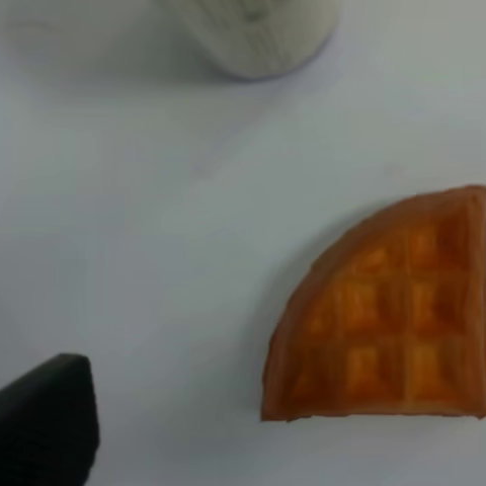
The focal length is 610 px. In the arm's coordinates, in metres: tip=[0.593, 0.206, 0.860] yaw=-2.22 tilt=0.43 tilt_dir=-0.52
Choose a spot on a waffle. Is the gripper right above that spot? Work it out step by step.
Waffle: pixel (381, 333)
Spot straight below the gripper: (349, 341)
Offset right in the image ≈ 0.010 m
Offset up in the image ≈ 0.003 m
Image right, in the arm's axes = (cos(yaw), sin(yaw)) = (cos(-2.22), sin(-2.22)) = (-0.605, -0.797)
Image up, in the arm's axes = (-sin(yaw), cos(yaw)) = (0.797, -0.605)
Move = offset right × image right + offset up × image up = 0.010 × (-0.605, -0.797) + 0.003 × (0.797, -0.605) = (-0.004, -0.010) m
New position = tip + move = (0.593, 0.206) + (-0.004, -0.010) = (0.589, 0.196) m
Length of the move = √((-0.004)² + (-0.010)²) = 0.011 m
Lined up (within 0.02 m)? 0.011 < 0.02, so yes
